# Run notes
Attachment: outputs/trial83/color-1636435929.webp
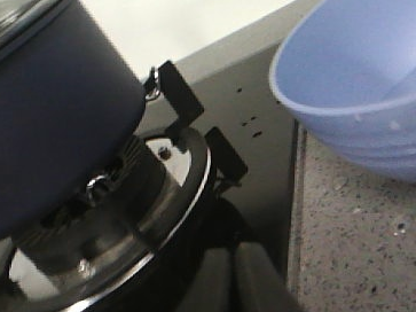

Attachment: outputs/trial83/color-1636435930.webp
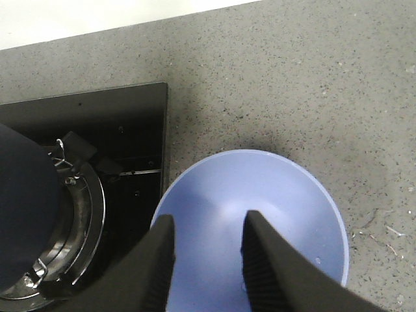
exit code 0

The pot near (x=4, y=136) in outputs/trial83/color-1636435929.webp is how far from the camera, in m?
0.29 m
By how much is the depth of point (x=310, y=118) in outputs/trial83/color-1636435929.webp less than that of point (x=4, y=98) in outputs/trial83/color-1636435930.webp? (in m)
0.25 m
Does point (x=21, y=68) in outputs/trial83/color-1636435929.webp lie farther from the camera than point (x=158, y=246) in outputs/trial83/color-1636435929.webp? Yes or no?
No
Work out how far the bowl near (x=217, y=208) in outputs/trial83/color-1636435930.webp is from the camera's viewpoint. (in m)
0.31 m
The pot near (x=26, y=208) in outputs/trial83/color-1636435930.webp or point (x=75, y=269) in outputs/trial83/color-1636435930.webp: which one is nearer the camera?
The pot near (x=26, y=208) in outputs/trial83/color-1636435930.webp
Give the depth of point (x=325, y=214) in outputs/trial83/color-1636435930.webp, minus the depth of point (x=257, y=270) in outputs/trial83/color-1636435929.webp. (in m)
0.15 m
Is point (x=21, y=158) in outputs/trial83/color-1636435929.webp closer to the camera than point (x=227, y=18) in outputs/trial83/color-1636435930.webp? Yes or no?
Yes
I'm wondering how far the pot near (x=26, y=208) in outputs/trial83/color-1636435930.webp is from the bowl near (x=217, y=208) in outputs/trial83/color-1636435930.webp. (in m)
0.16 m
